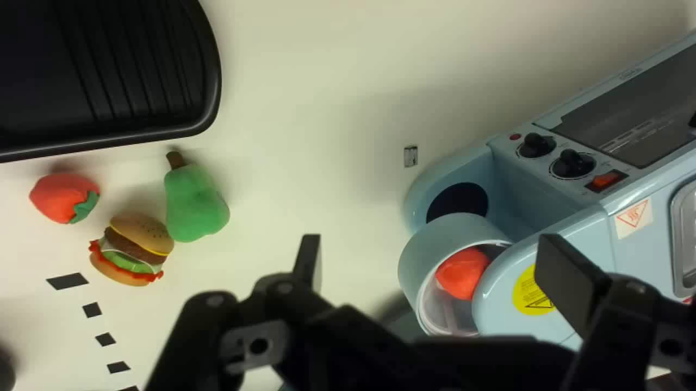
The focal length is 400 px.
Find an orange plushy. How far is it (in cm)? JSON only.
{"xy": [63, 196], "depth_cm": 38.3}
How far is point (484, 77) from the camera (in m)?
0.481
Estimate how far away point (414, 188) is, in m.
0.513
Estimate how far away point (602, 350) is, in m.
0.083
